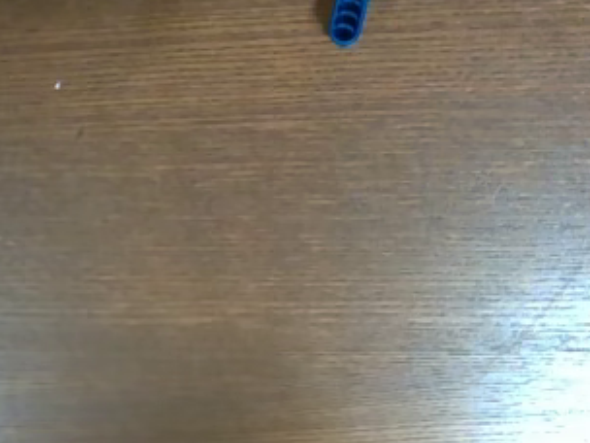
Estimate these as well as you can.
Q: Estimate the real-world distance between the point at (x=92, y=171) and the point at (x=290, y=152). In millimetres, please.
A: 76 mm
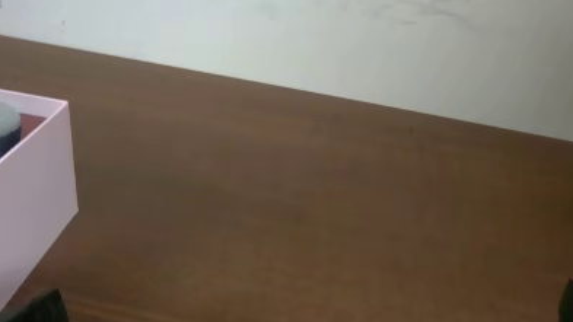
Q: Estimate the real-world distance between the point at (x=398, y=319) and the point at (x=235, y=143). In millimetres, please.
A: 244 mm
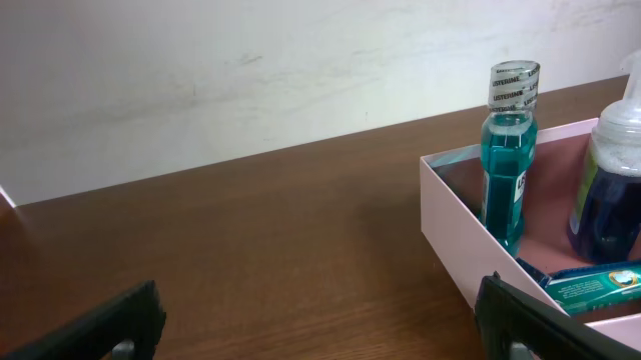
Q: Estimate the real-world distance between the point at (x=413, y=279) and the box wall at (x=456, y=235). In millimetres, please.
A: 67 mm
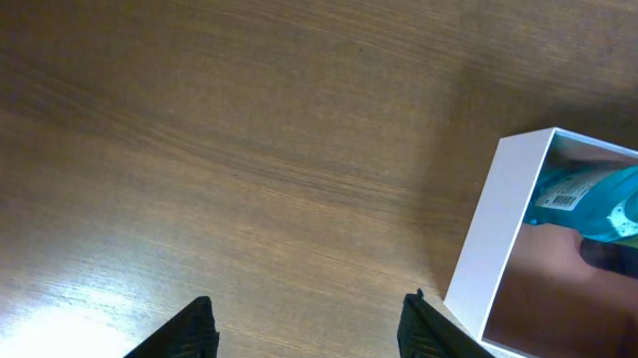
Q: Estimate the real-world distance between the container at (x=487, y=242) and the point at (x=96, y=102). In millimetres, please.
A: 445 mm
